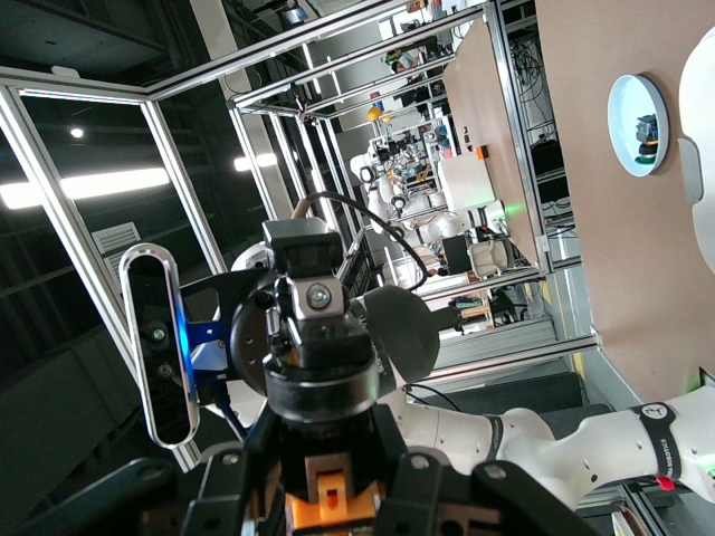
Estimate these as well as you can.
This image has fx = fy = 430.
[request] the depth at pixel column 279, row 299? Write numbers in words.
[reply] fifteen centimetres
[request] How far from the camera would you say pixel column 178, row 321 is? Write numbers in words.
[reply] twenty-five centimetres
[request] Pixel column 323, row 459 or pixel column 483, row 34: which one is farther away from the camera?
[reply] pixel column 483, row 34
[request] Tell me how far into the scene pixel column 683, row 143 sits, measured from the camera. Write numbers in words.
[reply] forty-two centimetres
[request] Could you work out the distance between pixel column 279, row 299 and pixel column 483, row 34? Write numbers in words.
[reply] two hundred thirty-four centimetres
